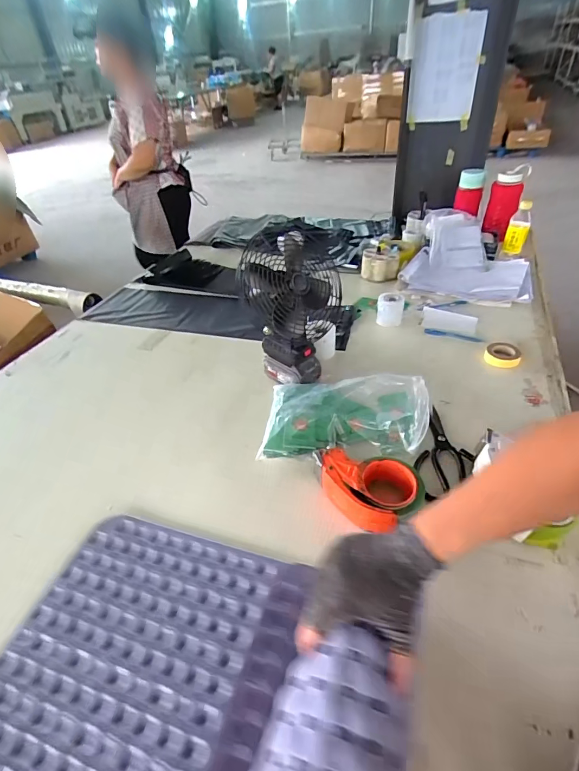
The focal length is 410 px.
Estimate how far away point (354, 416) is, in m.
0.704
